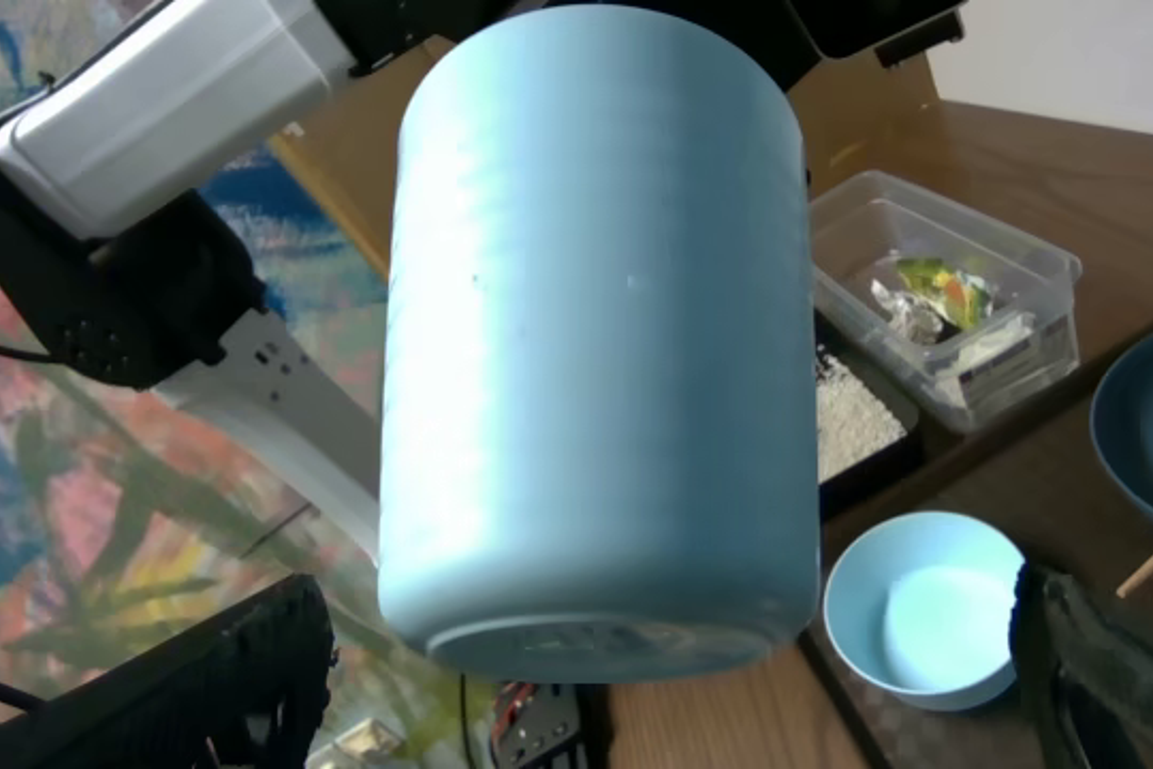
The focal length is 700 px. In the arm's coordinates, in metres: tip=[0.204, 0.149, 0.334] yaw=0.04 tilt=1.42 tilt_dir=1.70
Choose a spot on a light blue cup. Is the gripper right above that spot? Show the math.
Light blue cup: at (925, 575)
Where the gripper would land: (654, 635)
Gap right in the picture: about 0.018 m
Gap up in the picture: about 0.243 m
Picture right, in the arm's axes = (cos(yaw), sin(yaw)) = (cos(0.04), sin(0.04)) = (0.999, 0.040)
Picture up, in the arm's axes = (-sin(yaw), cos(yaw)) = (-0.040, 0.999)
Move = gap right * picture right + gap up * picture up = 0.018 * (0.999, 0.040) + 0.243 * (-0.040, 0.999) = (0.008, 0.243) m
New position = tip + move = (0.204, 0.149) + (0.008, 0.243) = (0.212, 0.392) m
Distance to move = sqrt(0.008^2 + 0.243^2) = 0.243 m
Lined up (within 0.02 m)? 0.243 >= 0.02, so no
